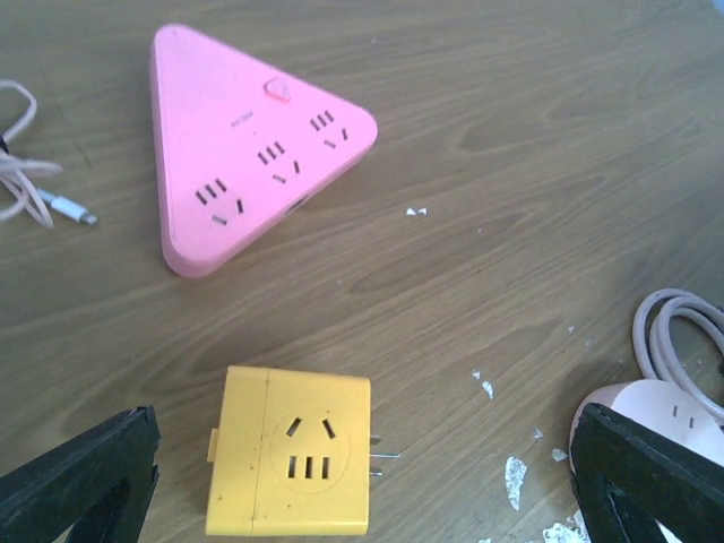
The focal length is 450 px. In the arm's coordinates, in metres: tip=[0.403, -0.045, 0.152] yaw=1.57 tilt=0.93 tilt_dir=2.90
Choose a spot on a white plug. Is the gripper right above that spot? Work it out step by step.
White plug: pixel (654, 404)
Where the gripper would land: (299, 458)
Error right in the image: about 0.220 m
Error up in the image: about 0.034 m
Image right, in the arm's axes = (cos(yaw), sin(yaw)) = (cos(1.57), sin(1.57)) = (0.001, 1.000)
Image up, in the arm's axes = (-sin(yaw), cos(yaw)) = (-1.000, 0.001)
Move = error right * image right + error up * image up = 0.220 * (0.001, 1.000) + 0.034 * (-1.000, 0.001) = (-0.034, 0.220) m
Target = tip + move = (0.403, -0.045) + (-0.034, 0.220) = (0.369, 0.175) m
Length of the move = sqrt((-0.034)^2 + 0.220^2) = 0.223 m
Lined up (within 0.02 m)? 0.223 >= 0.02, so no
